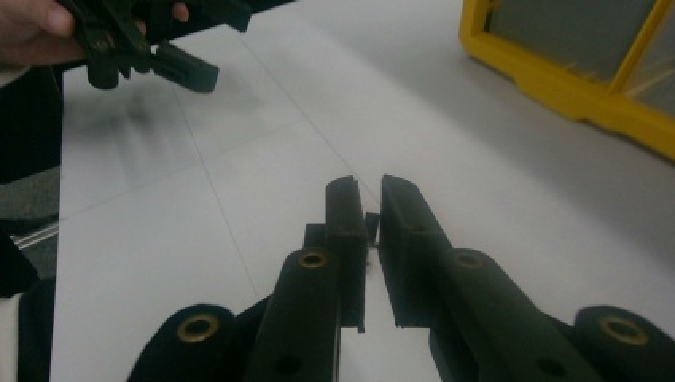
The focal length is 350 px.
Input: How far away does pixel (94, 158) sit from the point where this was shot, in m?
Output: 0.290 meters
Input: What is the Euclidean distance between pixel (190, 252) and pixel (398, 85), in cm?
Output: 21.9 centimeters
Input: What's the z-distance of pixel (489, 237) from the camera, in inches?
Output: 7.8 inches
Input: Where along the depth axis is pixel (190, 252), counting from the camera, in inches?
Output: 8.5 inches
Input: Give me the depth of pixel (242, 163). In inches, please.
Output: 10.4 inches
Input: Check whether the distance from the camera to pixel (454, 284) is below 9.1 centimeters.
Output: yep
